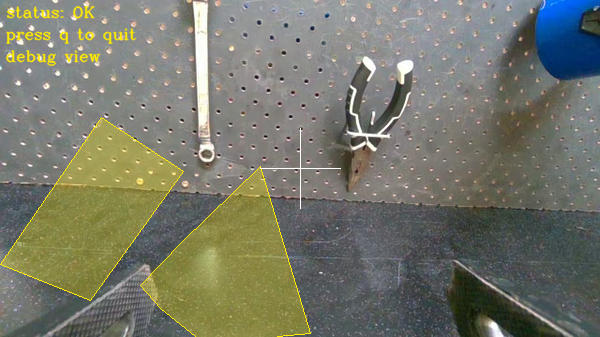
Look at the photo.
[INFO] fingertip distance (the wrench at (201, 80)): 10.7 in.
